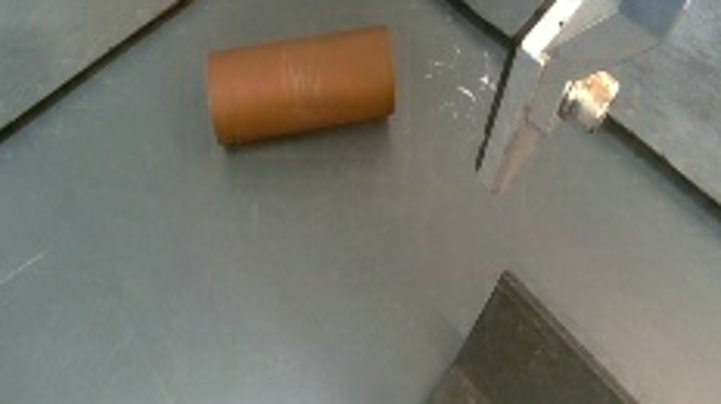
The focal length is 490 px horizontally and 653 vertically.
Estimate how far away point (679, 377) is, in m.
0.225
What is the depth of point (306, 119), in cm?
26.9
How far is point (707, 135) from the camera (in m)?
0.259
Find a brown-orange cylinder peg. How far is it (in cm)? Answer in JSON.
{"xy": [299, 88], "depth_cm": 26.1}
